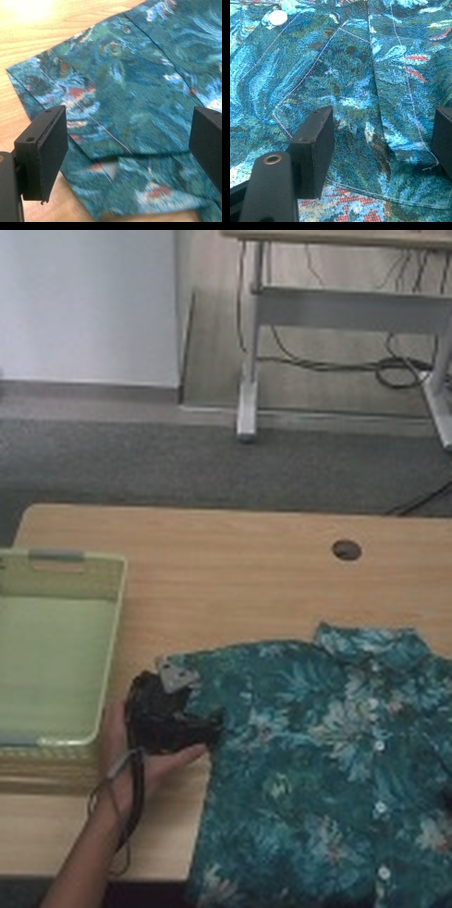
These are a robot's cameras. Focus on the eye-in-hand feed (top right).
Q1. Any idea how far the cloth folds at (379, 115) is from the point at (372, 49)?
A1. Roughly 0.088 m

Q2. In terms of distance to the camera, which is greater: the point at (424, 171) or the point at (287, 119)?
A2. The point at (287, 119)

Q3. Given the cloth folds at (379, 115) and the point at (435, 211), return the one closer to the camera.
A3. The point at (435, 211)

